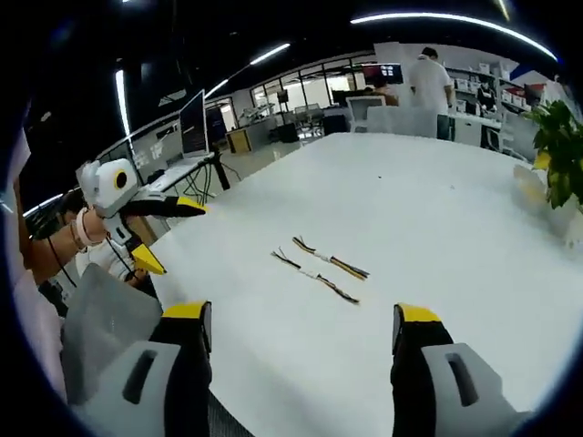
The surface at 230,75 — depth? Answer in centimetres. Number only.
421.6

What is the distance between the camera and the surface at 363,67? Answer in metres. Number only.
2.233

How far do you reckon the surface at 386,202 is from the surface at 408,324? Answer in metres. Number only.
0.362

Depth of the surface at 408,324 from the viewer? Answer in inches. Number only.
3.0

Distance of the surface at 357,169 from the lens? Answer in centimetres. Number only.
56.9

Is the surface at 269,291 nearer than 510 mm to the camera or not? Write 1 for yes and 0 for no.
1

